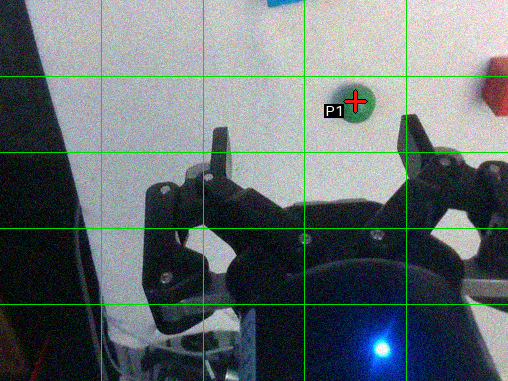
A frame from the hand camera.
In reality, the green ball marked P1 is 1.6 inches wide.
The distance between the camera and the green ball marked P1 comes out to 21.4 inches.
